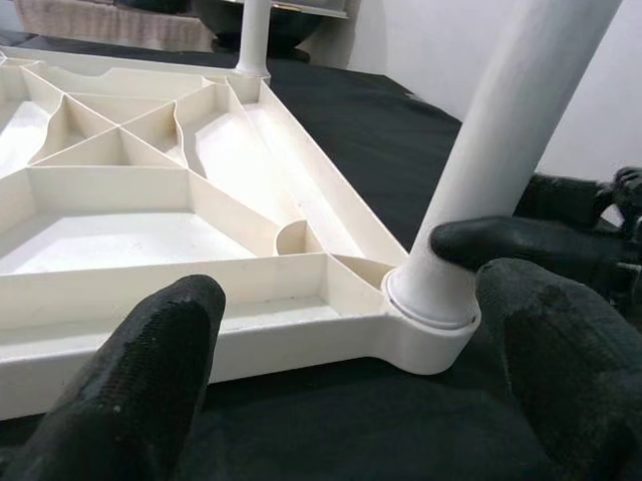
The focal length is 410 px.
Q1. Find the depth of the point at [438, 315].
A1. 21 cm

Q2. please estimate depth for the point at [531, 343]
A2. 8 cm

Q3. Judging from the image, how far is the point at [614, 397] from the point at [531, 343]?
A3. 2 cm

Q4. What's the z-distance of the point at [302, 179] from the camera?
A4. 39 cm

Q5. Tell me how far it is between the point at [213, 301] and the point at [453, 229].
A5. 12 cm

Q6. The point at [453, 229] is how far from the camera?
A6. 18 cm

